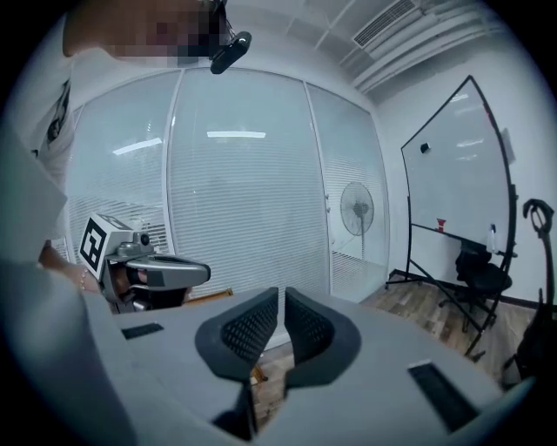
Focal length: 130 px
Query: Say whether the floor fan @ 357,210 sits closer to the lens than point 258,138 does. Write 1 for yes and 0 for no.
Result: 0
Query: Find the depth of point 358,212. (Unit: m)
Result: The depth is 1.151 m.
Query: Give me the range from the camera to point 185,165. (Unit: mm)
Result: That's 646 mm.
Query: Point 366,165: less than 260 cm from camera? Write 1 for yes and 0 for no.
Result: 1
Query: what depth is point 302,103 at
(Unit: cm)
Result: 90.2 cm or so.
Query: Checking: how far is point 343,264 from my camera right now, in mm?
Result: Estimated at 1105 mm.
